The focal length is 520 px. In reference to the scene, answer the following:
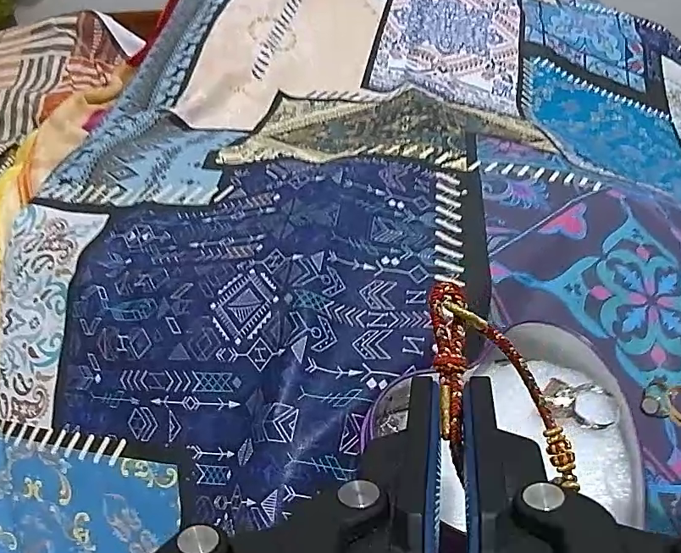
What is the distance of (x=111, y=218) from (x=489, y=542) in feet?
0.942

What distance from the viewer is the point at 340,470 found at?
178mm

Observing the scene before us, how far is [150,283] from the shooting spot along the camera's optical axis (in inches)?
9.74

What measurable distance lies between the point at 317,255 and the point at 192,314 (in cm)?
6.3

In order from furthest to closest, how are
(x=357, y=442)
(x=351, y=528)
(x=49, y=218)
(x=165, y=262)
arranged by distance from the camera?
(x=49, y=218), (x=165, y=262), (x=357, y=442), (x=351, y=528)

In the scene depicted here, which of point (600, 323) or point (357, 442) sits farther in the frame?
point (600, 323)

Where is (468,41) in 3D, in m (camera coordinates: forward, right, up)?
(0.555, 0.141, 0.277)

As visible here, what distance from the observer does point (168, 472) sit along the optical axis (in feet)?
0.676

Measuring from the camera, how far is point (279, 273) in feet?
0.759

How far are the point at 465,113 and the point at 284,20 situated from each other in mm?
235

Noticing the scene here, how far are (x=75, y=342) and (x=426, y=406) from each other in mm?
210

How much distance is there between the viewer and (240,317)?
0.221 m

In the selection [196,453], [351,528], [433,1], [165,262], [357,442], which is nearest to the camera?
[351,528]

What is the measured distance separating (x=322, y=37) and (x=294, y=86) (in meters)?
0.089

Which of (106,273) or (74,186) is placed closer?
(106,273)

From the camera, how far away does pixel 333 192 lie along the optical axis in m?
0.266

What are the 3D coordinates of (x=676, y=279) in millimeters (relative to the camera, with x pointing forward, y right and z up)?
(242, 182, -3)

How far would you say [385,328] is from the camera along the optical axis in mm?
216

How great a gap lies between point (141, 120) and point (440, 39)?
1.151ft

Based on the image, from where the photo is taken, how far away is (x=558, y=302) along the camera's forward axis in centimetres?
23.3

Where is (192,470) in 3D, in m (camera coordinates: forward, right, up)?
(0.203, -0.065, -0.080)

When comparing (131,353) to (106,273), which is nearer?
(131,353)

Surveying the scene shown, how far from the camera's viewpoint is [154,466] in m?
0.209
